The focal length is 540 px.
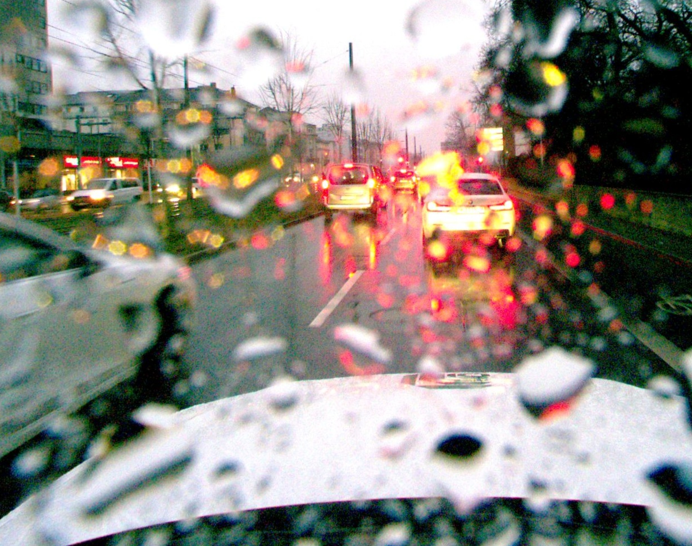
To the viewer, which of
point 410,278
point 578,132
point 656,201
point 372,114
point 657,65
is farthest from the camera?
point 372,114

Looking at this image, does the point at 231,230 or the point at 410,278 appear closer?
the point at 410,278

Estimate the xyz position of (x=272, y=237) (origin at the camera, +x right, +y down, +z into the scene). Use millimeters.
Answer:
(-1598, -894, 13456)

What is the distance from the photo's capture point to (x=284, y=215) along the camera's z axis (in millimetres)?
18153

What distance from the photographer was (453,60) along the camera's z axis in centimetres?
4852

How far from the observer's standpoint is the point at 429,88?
4973 centimetres

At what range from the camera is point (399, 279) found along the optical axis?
32.9 feet

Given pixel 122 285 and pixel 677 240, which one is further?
pixel 677 240

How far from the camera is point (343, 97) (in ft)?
100

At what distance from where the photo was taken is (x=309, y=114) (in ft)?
70.1

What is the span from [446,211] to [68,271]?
7315 millimetres

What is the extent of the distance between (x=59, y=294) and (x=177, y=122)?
5008 centimetres

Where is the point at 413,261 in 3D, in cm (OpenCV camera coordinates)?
(130, -21, 997)

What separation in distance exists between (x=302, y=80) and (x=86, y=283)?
19611 mm

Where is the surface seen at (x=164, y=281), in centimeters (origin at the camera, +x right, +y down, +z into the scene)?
(-127, 2, 437)

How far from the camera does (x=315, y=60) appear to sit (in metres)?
21.9

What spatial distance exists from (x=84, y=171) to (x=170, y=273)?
76434mm

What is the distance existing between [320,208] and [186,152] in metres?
66.3

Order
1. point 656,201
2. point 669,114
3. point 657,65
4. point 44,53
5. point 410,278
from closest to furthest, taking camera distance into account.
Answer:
point 410,278 < point 656,201 < point 669,114 < point 657,65 < point 44,53

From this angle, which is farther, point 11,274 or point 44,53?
point 44,53

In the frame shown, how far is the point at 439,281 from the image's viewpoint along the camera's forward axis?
32.9 feet

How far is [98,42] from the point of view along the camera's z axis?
1160 centimetres

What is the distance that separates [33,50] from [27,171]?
18826 mm
